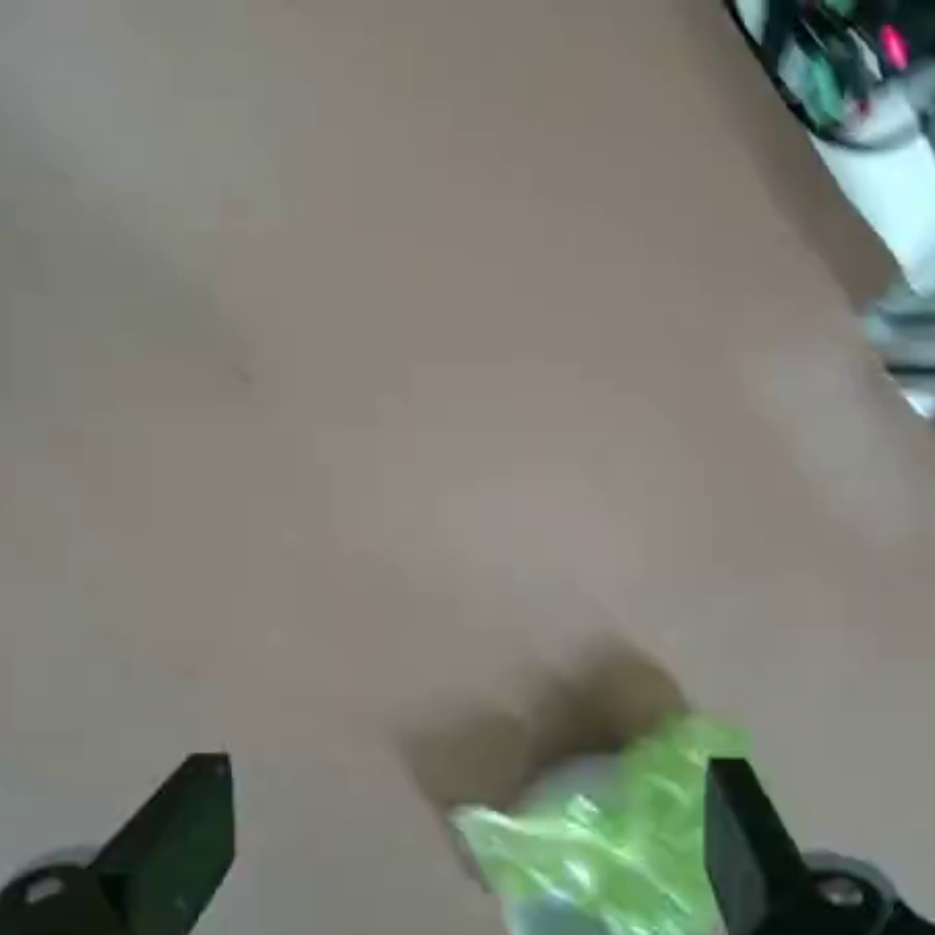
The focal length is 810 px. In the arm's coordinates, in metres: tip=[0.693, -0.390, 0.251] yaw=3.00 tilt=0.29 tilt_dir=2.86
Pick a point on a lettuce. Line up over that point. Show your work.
Lettuce: pixel (629, 836)
Going straight down, the gripper lands at: (362, 533)
Offset right in the picture ≈ 0.121 m
Offset up in the picture ≈ -0.151 m
Picture right, in the arm's axes = (cos(yaw), sin(yaw)) = (cos(3.00), sin(3.00)) = (-0.990, 0.141)
Picture up, in the arm's axes = (-sin(yaw), cos(yaw)) = (-0.141, -0.990)
Move = offset right * picture right + offset up * picture up = 0.121 * (-0.990, 0.141) + (-0.151) * (-0.141, -0.990) = (-0.098, 0.167) m
Target = tip + move = (0.693, -0.390) + (-0.098, 0.167) = (0.595, -0.223) m
Length of the move = sqrt((-0.098)^2 + 0.167^2) = 0.194 m
Lined up before moving (within 0.02 m)? 0.194 >= 0.02, so no
